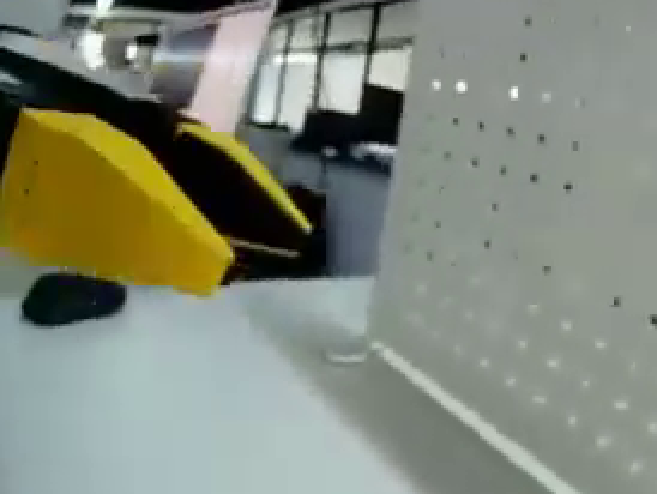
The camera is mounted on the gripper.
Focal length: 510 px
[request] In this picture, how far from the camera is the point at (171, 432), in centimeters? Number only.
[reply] 28.1
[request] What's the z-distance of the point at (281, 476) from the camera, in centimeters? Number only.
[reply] 26.1
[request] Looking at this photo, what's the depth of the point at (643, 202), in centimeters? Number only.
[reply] 23.3
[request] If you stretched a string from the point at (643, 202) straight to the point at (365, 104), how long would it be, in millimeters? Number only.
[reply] 2664
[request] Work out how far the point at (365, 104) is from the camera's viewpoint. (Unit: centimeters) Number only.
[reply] 278.0
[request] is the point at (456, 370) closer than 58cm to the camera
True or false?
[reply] True.
